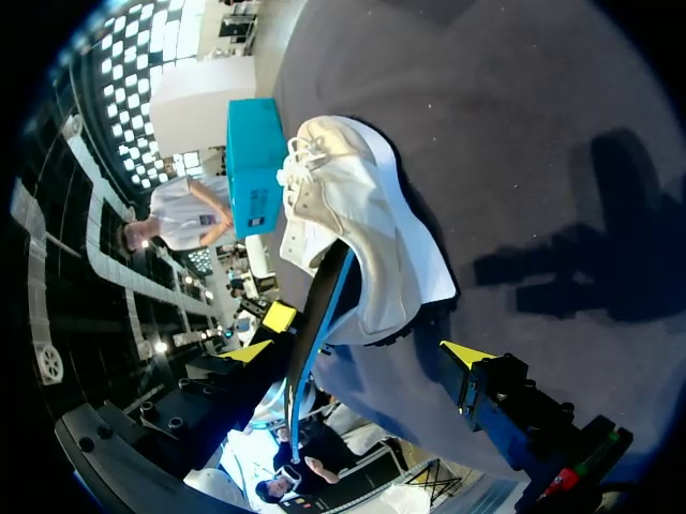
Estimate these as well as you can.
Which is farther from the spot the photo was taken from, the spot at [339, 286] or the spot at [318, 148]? The spot at [318, 148].
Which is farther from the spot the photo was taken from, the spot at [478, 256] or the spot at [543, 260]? The spot at [478, 256].
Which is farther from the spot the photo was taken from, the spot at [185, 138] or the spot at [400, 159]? The spot at [185, 138].
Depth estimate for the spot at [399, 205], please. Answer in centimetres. 20.2 centimetres.
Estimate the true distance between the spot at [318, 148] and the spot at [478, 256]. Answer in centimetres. 18.6 centimetres.
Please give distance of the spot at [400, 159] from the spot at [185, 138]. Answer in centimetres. 670.3 centimetres.
